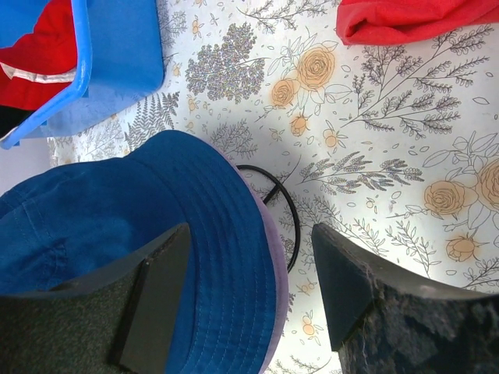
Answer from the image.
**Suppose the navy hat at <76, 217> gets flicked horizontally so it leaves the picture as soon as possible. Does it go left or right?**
left

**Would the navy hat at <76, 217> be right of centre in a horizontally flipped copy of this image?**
yes

